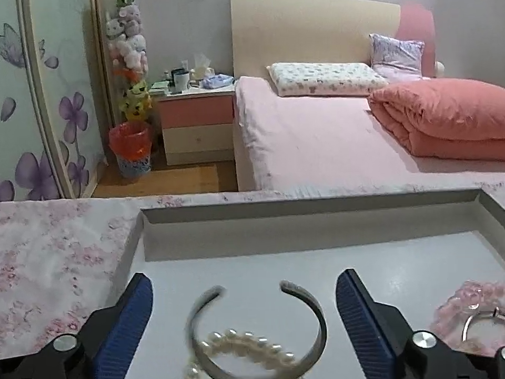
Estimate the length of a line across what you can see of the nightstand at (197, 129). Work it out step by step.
Actual span ≈ 45.9 cm
Edges: (194, 87), (200, 162)
Span in pixels = sqrt((200 - 194)^2 + (162 - 87)^2) = 75 px
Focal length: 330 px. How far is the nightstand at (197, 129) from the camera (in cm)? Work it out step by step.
Depth = focal length * actual span / span in pixels = 330 * 45.9 / 75 = 202.0 cm
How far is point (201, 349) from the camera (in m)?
0.174
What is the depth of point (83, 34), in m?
1.594
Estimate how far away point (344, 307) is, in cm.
10.4
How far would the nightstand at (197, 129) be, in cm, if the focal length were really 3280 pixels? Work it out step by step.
Depth = focal length * actual span / span in pixels = 3280 * 45.9 / 75 = 2007.4 cm
